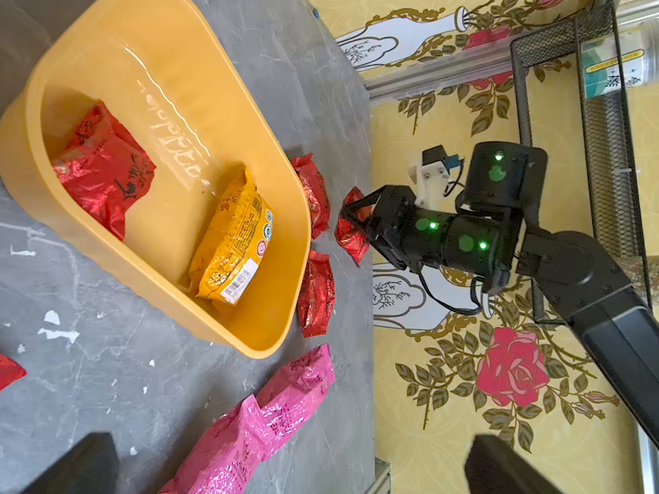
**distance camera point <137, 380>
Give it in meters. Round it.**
It's roughly 0.25 meters from the lens.

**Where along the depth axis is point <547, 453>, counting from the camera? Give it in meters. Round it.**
It's about 0.67 meters away.

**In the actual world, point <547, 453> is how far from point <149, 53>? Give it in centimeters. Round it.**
79 centimeters or so.

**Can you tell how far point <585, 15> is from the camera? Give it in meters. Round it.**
Maybe 0.63 meters.

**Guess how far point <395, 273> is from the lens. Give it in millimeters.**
Depth: 806 millimeters.

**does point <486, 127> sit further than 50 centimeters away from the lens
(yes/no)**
yes

